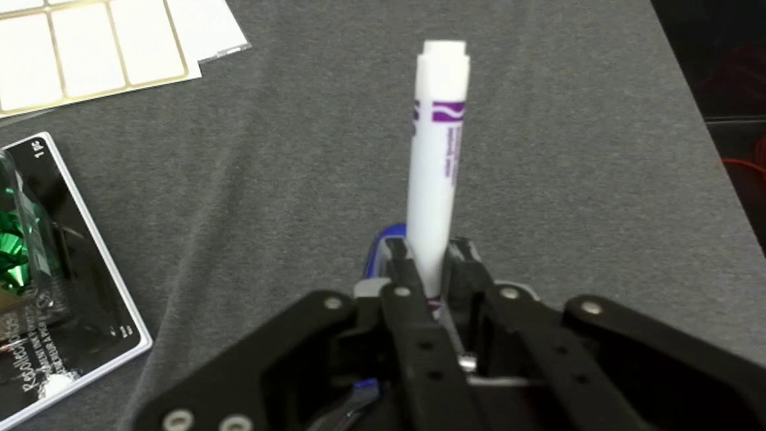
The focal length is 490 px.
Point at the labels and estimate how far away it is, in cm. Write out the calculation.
Location: (88, 45)
Opposite edges: (58, 55), (115, 44)
Size in pixels = sqrt((115 - 58)^2 + (55 - 44)^2) = 58 px
True size ≈ 4.8 cm
Distance from the camera = focal length * true size / size in pixels = 490 * 4.8 / 58 = 40.6 cm
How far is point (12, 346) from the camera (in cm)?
31.9
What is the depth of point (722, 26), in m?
1.590
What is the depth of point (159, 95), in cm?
42.2
